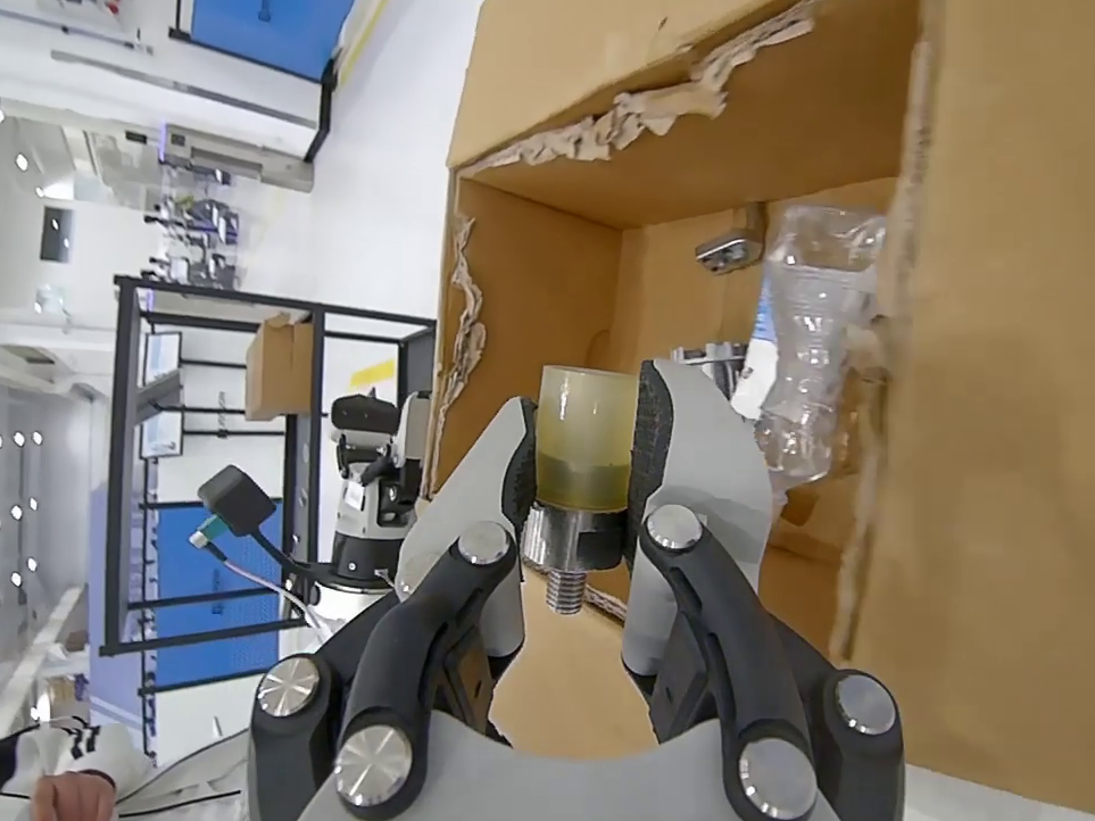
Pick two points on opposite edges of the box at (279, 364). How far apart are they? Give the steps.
Real span ≈ 22.8 cm
Edges: (278, 415), (280, 315)
Span in the image = √((280 − 278)² + (415 − 315)²) = 100 px
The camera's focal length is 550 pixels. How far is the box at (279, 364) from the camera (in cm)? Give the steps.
Depth = focal length × real span / span in the image = 550 × 22.8 / 100 = 125.4 cm
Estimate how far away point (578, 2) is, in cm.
25.9
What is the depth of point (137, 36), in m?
3.455
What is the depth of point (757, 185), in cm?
32.4
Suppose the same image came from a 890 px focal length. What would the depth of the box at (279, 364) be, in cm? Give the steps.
Depth = focal length × real span / span in the image = 890 × 22.8 / 100 = 202.9 cm
